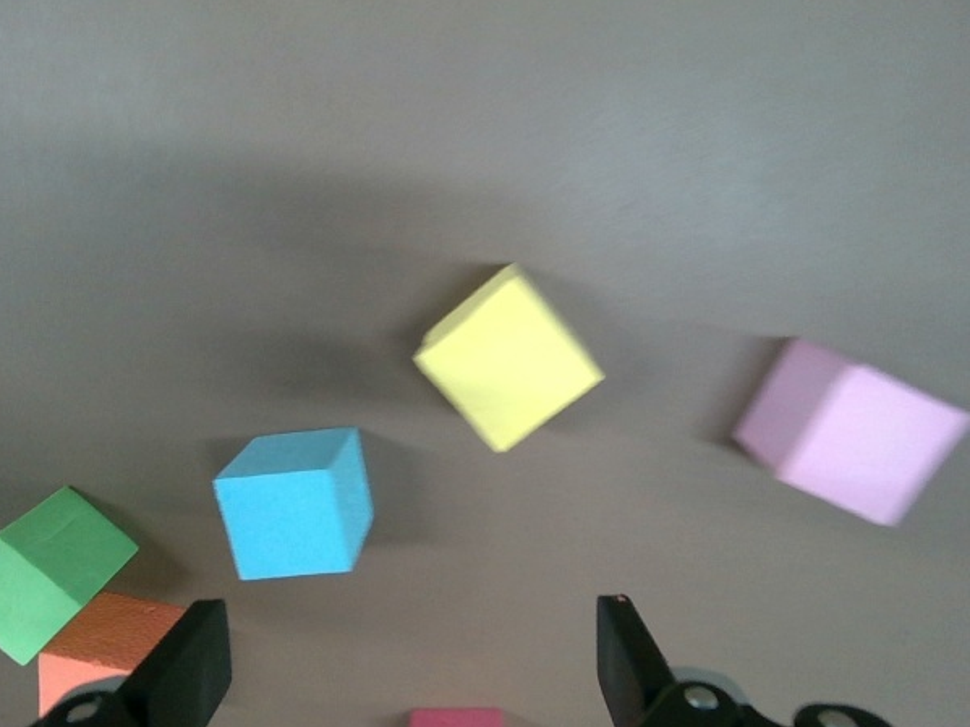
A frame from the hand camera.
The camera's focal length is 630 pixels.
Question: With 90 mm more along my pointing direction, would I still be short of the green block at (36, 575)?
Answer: Yes

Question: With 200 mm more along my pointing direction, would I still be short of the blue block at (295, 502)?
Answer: No

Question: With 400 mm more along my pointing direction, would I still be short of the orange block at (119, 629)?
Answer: No

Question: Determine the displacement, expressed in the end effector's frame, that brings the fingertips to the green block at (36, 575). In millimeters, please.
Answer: Left 215 mm, down 68 mm and forward 168 mm

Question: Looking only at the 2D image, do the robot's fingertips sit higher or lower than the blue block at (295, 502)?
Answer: Lower

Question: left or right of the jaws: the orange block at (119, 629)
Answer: Left

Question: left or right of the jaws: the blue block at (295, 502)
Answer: Left

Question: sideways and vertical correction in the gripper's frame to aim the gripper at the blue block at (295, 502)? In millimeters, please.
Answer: Left 68 mm and down 20 mm

